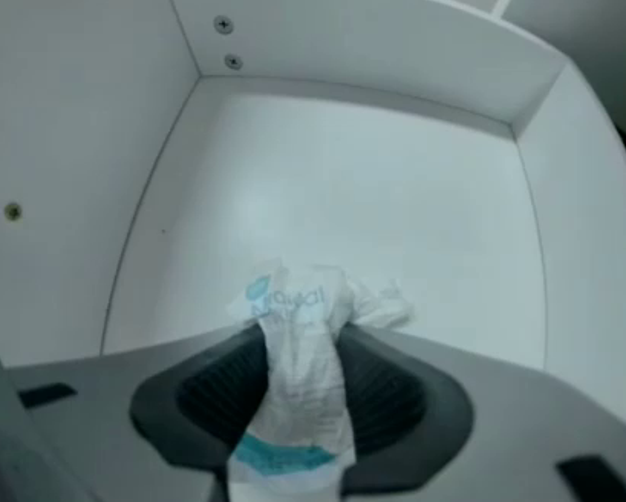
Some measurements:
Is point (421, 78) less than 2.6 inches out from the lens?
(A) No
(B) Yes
A
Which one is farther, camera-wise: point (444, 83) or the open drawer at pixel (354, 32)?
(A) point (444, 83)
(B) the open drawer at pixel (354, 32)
A
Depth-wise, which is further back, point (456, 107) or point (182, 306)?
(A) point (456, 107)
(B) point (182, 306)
A
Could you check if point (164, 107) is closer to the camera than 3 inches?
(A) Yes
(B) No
B
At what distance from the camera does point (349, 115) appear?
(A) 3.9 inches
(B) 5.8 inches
B
